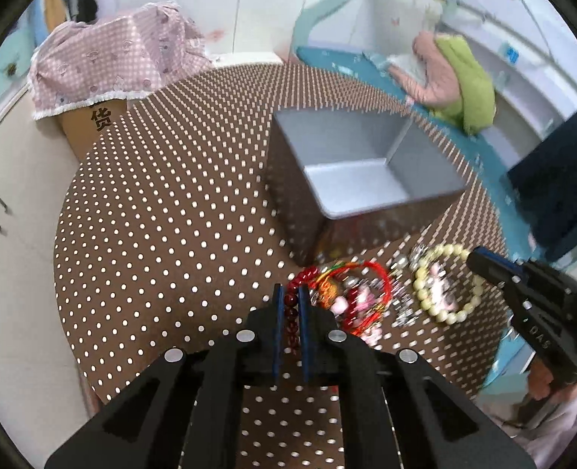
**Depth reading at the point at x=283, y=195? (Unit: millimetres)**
160 mm.

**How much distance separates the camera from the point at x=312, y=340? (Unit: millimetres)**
75 mm.

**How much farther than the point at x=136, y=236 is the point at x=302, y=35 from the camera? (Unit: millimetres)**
927 mm.

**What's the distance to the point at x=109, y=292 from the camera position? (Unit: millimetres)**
128 mm.

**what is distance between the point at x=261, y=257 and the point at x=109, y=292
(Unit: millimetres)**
119 mm.

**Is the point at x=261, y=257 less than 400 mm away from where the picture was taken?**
Yes.

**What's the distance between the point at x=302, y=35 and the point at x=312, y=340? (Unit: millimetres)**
1664 mm.

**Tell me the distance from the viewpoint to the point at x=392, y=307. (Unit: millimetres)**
156 mm.

